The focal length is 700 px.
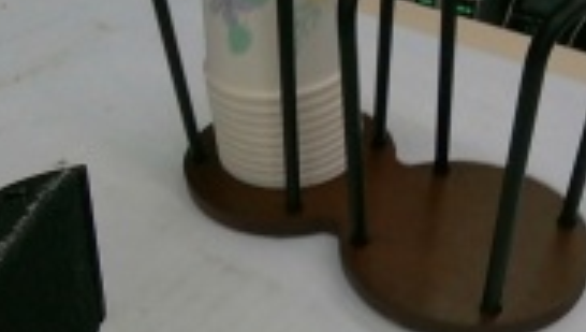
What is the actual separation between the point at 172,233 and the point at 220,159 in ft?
0.151

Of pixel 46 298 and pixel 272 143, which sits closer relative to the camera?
pixel 46 298

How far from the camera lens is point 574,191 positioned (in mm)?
287

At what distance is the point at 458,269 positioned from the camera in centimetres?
28.1

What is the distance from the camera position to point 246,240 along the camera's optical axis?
0.323 m

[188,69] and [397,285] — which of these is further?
[188,69]

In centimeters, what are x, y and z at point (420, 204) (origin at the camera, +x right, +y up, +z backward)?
(5.8, -1.8, -31.6)

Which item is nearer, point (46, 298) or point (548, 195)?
point (46, 298)

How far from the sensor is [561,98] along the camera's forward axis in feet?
1.328

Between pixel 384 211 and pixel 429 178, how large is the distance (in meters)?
0.032

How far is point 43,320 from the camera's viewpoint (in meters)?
0.088

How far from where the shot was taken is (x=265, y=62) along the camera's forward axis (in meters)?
0.297

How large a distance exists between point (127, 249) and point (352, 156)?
12.0 centimetres

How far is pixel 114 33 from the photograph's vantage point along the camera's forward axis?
516mm

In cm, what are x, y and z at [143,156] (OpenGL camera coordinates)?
(-8.1, 0.4, -38.5)

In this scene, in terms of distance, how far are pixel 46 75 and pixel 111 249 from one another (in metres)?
0.193

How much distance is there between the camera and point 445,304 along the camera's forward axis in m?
0.267

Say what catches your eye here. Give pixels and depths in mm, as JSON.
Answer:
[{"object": "cups", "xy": [265, 37], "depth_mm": 291}]
